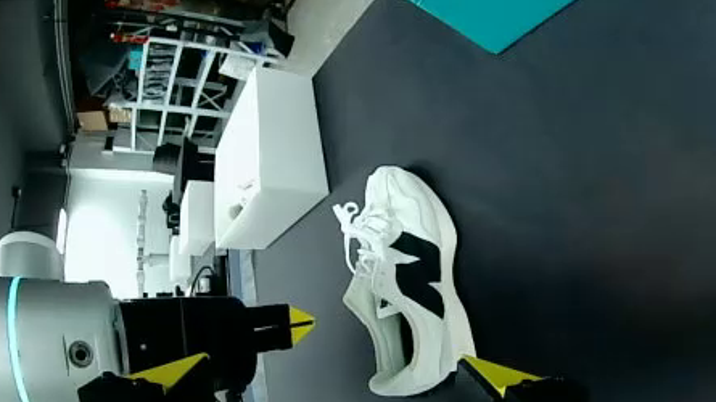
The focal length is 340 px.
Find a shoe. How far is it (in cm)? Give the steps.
Location: (404, 232)
Edges: (348, 288), (453, 272)
Span in pixels = √((453 − 348)² + (288 − 272)²) = 106 px
Physical span ≈ 12.4 cm
Distance = focal length × physical span / span in pixels = 340 × 12.4 / 106 = 39.8 cm
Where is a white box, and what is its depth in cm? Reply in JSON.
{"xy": [269, 159], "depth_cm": 59.3}
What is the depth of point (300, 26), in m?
2.79
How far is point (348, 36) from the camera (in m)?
0.60
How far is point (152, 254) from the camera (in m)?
3.67
